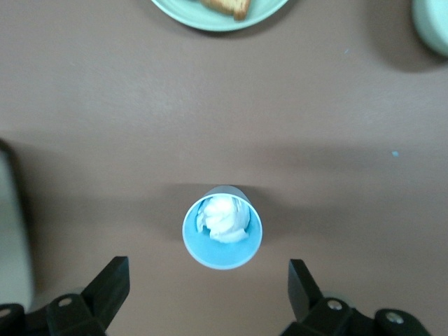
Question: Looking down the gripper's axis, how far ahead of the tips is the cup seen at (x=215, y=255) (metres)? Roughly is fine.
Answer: 0.12 m or so.

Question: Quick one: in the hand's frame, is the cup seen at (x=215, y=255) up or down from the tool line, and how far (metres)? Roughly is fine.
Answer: Shift 0.04 m down.

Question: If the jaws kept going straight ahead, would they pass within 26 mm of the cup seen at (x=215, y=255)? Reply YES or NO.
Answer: NO

